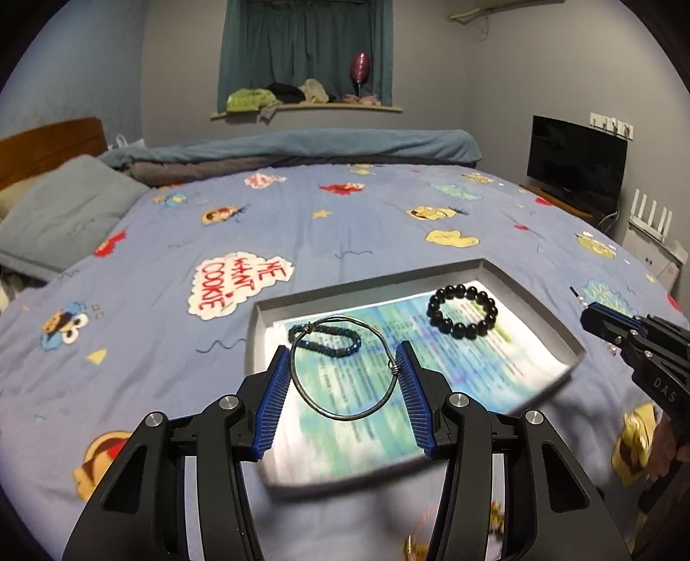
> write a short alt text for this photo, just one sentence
robot gripper with a round bangle above a tray of jewelry in a bedroom.
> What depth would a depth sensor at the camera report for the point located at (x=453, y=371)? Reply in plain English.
Depth: 222mm.
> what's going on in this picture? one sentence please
a black gripper holds a thin metal ring over a gray-edged tray with two beaded bracelets in it, set on a bed with a cartoon-print cover.
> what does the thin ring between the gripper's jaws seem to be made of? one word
metal
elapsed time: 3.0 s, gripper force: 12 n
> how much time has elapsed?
the elapsed time is 3.0 s.
